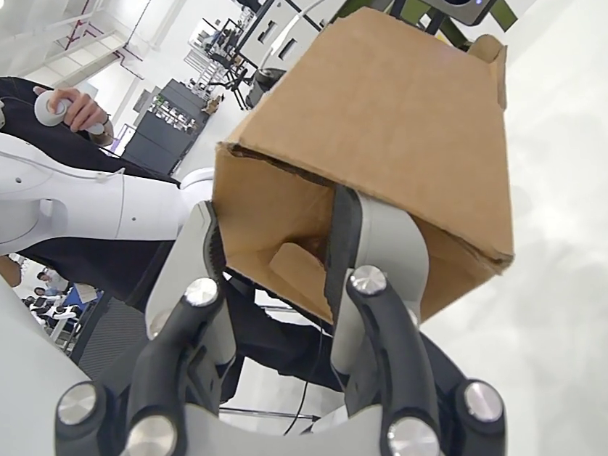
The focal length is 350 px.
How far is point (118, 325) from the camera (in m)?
1.192
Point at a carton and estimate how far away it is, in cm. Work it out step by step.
Pixel: (387, 112)
Endpoints: (216, 169), (507, 160)
Size in pixels = sqrt((507 - 216)^2 + (169 - 160)^2) = 291 px
Real size: about 10.7 cm
Depth = focal length * real size / size in pixels = 350 * 10.7 / 291 = 12.9 cm
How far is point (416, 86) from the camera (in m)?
0.144
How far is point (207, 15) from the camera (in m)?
5.696
